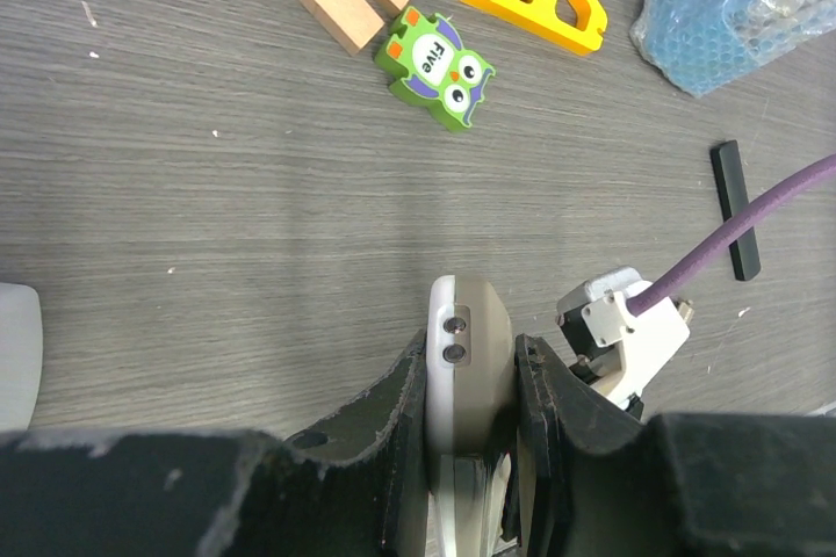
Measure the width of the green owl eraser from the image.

6.9 centimetres

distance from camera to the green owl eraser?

31.0 centimetres

